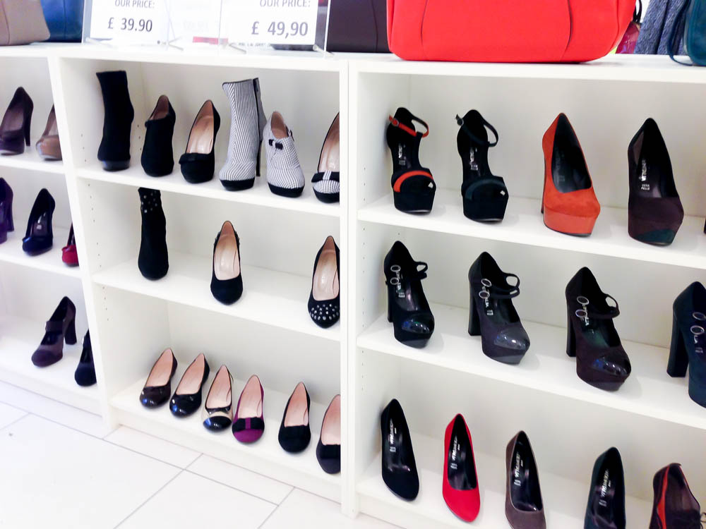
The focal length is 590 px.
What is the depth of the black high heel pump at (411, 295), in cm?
154.1
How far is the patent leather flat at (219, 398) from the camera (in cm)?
197.2
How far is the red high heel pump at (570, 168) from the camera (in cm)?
130.3
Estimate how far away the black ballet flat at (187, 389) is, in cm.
203.7
